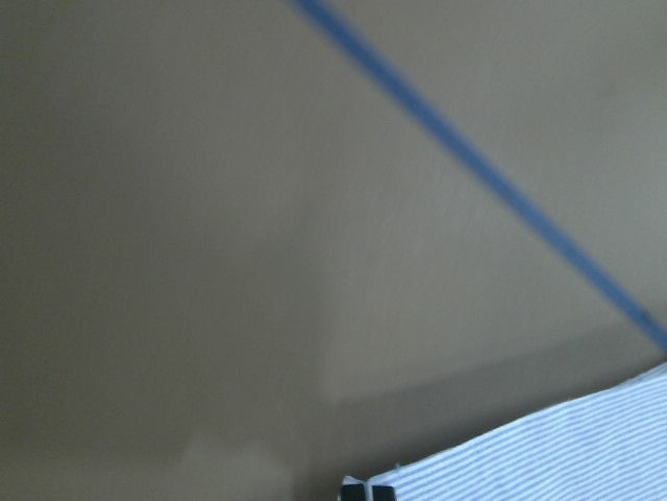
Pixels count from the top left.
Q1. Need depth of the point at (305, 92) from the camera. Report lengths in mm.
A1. 198mm.

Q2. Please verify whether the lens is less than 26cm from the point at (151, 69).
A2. yes

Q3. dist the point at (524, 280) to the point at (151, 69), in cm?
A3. That's roughly 18.3cm.

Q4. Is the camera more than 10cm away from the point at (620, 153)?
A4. yes

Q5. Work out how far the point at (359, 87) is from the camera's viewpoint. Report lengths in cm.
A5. Roughly 20.8cm.

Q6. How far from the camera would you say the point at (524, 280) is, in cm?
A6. I'd estimate 23.0cm.

